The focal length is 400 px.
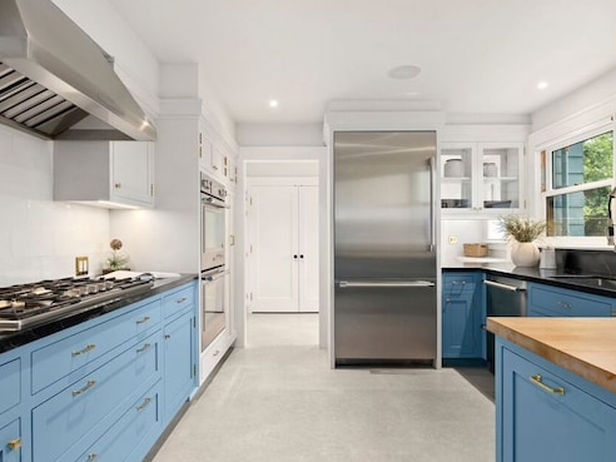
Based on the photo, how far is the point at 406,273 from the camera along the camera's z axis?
3.58m

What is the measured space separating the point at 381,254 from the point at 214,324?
61.7 inches

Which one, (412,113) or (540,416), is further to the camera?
(412,113)

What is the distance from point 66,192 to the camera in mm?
2207

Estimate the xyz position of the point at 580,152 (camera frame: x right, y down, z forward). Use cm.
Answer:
(238, -69, 350)

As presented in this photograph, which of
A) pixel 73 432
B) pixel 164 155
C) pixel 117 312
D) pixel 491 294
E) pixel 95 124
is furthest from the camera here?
pixel 491 294

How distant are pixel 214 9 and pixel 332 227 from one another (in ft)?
6.32

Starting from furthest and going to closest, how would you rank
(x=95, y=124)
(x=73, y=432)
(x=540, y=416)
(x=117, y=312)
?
(x=95, y=124)
(x=117, y=312)
(x=73, y=432)
(x=540, y=416)

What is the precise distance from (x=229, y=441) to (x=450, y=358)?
2.25m

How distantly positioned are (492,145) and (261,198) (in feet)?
11.5

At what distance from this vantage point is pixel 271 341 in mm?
4632

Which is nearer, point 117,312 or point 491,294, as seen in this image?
point 117,312

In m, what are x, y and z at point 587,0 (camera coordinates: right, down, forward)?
(1.51, -1.24, 2.18)

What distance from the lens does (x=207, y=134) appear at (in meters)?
3.19

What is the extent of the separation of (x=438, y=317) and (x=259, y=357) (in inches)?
69.4

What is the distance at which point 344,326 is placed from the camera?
11.9ft

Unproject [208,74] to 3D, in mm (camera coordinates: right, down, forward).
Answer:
(-776, -1221, 3164)

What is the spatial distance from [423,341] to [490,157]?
6.74 ft

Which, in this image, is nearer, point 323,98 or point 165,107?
point 165,107

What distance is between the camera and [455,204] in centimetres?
408

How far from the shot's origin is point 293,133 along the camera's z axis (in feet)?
14.5

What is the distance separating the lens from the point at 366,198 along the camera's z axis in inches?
142

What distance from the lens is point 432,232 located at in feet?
11.7
